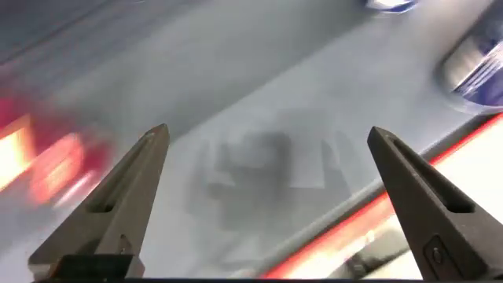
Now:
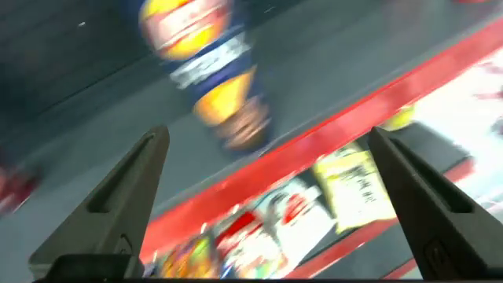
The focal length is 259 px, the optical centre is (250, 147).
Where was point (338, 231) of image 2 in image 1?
hidden
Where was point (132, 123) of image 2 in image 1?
[241, 46]
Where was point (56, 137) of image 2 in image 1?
[95, 65]
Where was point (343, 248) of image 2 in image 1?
hidden
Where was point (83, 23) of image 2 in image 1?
out of view
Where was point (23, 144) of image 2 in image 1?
[43, 76]
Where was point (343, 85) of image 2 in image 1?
out of view
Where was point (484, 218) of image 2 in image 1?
on the gripper
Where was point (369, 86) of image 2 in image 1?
out of view
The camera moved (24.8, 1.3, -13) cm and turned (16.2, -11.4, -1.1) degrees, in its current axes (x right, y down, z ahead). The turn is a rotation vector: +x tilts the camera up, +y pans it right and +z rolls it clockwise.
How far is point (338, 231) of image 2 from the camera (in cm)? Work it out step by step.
In image 1: hidden, so can't triangulate
Estimated depth ≈ 60.9 cm
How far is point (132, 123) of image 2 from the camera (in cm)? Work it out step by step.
In image 1: (241, 46)
Lens distortion: small
With the camera's turn undone = (241, 46) rotated by (-16.2, 11.4, 1.1) degrees = (293, 124)
Shift in x = 293 - 132 = 161 px
Pixels from centre = 293 - 250 = 43 px
Depth = (focal length × move right - pixels from centre × move ahead) / shift = (259 × 24.8 - 43 × (-13)) / 161 = (6423.2 - (-559)) / 161 = 6982.2 / 161 = 43.4 cm
